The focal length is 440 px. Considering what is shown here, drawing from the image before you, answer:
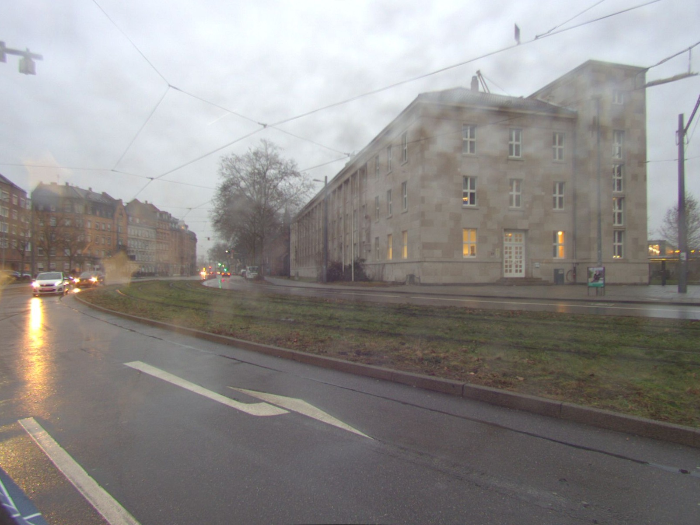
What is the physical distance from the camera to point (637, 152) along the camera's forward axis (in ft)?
105

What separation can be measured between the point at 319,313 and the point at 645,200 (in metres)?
29.6

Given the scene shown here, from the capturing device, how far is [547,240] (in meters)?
31.6

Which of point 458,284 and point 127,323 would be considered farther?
point 458,284

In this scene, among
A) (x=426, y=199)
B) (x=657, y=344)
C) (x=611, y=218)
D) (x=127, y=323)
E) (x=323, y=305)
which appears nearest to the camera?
(x=657, y=344)

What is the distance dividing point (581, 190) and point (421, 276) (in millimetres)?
13504

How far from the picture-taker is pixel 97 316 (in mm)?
14000

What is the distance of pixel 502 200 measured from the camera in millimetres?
30772

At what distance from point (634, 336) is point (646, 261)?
2766 cm

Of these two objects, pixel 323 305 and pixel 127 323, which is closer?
pixel 127 323

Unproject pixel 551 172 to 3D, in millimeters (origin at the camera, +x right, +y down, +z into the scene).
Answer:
(14572, -6328, 31806)

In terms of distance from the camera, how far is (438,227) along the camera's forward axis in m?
29.4

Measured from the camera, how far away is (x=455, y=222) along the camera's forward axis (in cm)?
2974

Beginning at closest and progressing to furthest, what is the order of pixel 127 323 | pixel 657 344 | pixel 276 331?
pixel 657 344 → pixel 276 331 → pixel 127 323

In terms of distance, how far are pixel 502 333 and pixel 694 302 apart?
1093cm

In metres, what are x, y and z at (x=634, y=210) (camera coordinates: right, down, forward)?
(20.45, -3.61, 31.68)

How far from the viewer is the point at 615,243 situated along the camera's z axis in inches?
1236

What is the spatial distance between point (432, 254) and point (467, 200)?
4540 mm

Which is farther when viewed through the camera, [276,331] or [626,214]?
[626,214]

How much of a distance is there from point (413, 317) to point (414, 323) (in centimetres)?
187

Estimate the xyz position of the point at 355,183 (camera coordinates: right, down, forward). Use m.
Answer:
(0.61, -8.35, 47.25)

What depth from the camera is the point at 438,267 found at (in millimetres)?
29337

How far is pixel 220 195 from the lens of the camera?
58.6 metres
